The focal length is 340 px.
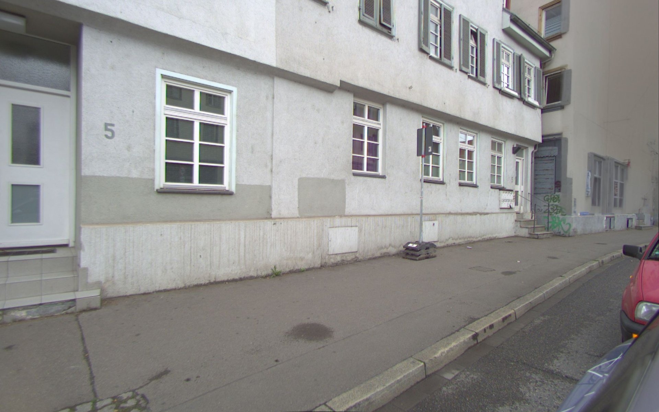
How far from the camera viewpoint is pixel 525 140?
42.9 ft

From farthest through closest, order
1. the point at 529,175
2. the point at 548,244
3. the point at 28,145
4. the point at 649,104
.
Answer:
the point at 649,104 > the point at 529,175 > the point at 548,244 > the point at 28,145

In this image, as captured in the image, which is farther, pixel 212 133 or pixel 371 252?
pixel 371 252

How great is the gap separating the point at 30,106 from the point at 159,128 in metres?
1.70

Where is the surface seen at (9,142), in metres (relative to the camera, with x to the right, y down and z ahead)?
(-4.24, -0.76, 4.57)

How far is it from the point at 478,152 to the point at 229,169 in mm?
8489

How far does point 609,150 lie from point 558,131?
340cm

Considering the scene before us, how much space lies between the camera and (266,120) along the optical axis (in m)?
5.99

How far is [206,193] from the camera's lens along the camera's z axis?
532cm

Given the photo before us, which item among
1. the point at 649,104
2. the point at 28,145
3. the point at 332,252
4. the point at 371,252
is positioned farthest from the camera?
the point at 649,104

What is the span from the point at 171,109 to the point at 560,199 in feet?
47.7

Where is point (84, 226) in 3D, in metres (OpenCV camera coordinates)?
(-2.95, 0.28, 4.17)

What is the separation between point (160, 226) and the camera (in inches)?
187

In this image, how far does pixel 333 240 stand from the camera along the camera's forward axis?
680 cm

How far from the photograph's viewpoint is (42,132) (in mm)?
4705

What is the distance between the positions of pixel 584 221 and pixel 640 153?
6131 mm

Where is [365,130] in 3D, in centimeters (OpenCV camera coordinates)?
(92, -156, 774)

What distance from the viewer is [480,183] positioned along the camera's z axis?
1088 cm

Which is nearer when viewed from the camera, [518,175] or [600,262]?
[600,262]

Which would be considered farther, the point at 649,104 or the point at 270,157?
the point at 649,104

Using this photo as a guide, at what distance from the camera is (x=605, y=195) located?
1474 centimetres

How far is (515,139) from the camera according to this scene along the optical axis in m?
12.6

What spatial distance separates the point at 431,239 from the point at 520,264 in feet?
7.31
